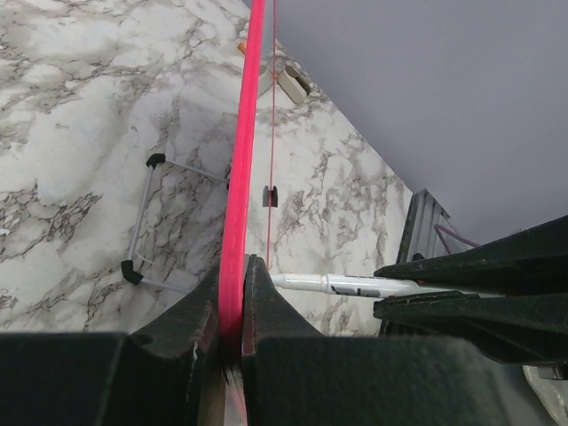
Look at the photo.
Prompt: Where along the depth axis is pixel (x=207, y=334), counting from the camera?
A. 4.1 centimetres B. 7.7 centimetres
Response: B

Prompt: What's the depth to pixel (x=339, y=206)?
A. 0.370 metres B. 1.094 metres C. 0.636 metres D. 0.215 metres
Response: C

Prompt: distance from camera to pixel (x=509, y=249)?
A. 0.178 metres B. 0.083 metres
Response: A

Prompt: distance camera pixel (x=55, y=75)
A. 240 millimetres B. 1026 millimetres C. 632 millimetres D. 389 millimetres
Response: D

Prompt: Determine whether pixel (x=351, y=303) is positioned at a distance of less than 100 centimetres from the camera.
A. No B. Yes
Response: B

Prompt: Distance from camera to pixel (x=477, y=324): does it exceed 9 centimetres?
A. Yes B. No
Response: A

